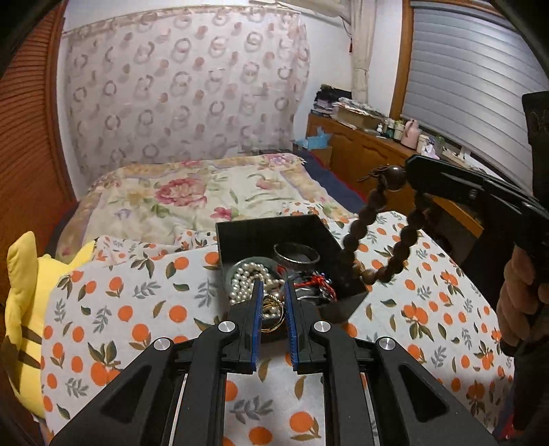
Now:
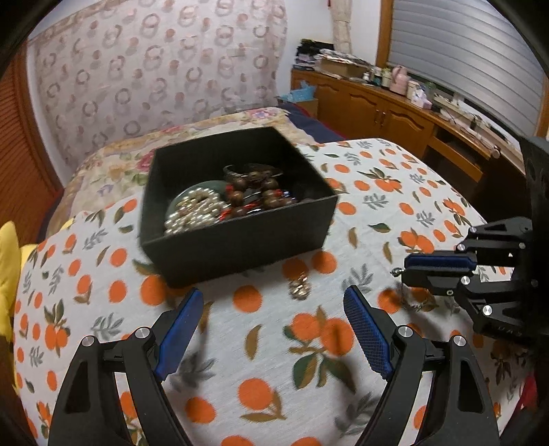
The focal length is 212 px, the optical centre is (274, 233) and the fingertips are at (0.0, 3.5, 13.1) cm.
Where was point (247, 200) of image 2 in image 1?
[295, 280]
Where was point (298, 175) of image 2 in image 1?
[331, 258]
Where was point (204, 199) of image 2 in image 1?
[257, 273]
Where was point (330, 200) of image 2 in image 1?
[363, 295]
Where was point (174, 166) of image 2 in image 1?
[230, 237]
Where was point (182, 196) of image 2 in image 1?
[237, 267]
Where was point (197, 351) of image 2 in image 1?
[259, 394]
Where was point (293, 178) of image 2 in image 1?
[326, 259]
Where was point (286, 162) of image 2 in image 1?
[321, 244]
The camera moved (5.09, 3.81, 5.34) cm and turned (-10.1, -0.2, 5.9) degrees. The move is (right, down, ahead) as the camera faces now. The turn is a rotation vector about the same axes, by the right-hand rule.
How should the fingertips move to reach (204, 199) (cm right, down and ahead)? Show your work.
Same point in image 1: (257, 273)
Lens distortion: small
With the camera's turn undone = (257, 273) rotated by (10.1, 0.2, -5.9) degrees = (260, 237)
Disparity in x = 260 - 204 = 56 px
Pixels from centre = 260 - 274 = -14 px
Depth = (focal length · move right - pixels from centre · move ahead) / disparity = (212 · 5.09 - (-14) · 5.34) / 56 = (1079.08 - (-74.76)) / 56 = 1153.84 / 56 = 20.6 cm
Right of the camera ≈ -7.1 cm
Down from the camera ≈ -3.5 cm
Offset = (right, down, depth) - fingertips = (-7.1, -3.5, 20.6) - (0.0, 3.5, 13.1) = (-7.1, -7.0, 7.5) cm
Between the fingers? no
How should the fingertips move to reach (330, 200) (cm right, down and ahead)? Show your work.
Same point in image 1: (363, 295)
Lens distortion: too large to triangulate
Depth ≈ 13.1 cm
Right of the camera ≈ 3.6 cm
Down from the camera ≈ -2.1 cm
Offset = (right, down, depth) - fingertips = (3.6, -2.1, 13.1) - (0.0, 3.5, 13.1) = (3.6, -5.6, 0.0) cm
Between the fingers? no
